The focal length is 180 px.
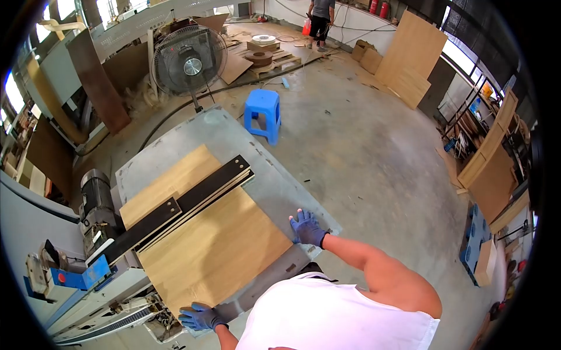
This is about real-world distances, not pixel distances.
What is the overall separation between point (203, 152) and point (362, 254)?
78.8cm

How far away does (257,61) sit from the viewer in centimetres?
208.8

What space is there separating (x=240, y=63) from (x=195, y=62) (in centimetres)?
155.1

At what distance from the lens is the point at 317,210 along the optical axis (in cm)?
72.4

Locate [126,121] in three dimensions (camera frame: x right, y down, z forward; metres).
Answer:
(-1.877, -0.657, 1.769)

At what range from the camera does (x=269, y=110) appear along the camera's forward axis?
151.3cm

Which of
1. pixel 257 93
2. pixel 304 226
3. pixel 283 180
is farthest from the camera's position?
pixel 257 93

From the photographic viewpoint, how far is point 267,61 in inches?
85.06

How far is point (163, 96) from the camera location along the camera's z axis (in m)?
2.006

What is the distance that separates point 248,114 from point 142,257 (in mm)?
1348

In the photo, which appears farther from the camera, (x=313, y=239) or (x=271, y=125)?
(x=271, y=125)

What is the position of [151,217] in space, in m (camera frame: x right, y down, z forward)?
(-0.463, 0.186, 0.584)

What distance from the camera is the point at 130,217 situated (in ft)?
2.094

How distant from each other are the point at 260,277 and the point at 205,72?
2209 mm

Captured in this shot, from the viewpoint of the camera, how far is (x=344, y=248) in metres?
0.451

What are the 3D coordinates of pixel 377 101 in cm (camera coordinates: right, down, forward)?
(169.9, -107.3, 226.2)

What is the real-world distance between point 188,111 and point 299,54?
202.4 cm

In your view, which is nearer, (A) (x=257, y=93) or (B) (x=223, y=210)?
(B) (x=223, y=210)

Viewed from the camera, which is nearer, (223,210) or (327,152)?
(223,210)

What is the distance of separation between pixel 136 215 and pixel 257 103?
1.237 m

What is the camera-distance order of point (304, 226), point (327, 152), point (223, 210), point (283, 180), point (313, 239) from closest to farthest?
point (313, 239) → point (304, 226) → point (223, 210) → point (283, 180) → point (327, 152)

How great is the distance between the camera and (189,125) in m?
0.922

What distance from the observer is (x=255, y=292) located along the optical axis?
56.0cm
